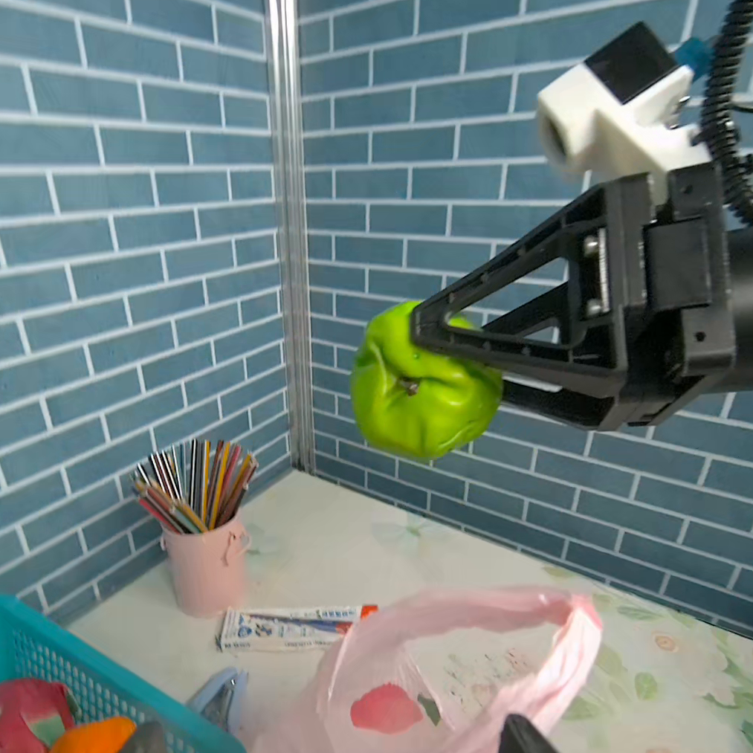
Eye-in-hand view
If you stood in front of the camera facing into its lens, which hand would be on the side of the blue stapler: right or left? -> right
Would at least one of these be false in the camera view: 'the blue stapler is right of the gripper', 'the gripper is left of the blue stapler'? -> yes
If I drag the green fruit at (413, 395) straight away from the dragon fruit at (12, 735), which way does it move in the image, right or left? -> right
Towing the green fruit at (413, 395) and the dragon fruit at (12, 735) away from the lens together, is the green fruit at (413, 395) the trailing one? -> yes
If a horizontal line sweeps down the photo from its top edge, which would it touch first, the blue stapler or the green fruit at (413, 395)? -> the green fruit
Cutting a taut straight cable from the camera to each object, which object, the blue stapler or the green fruit at (413, 395), gets the shorter cable? -> the green fruit
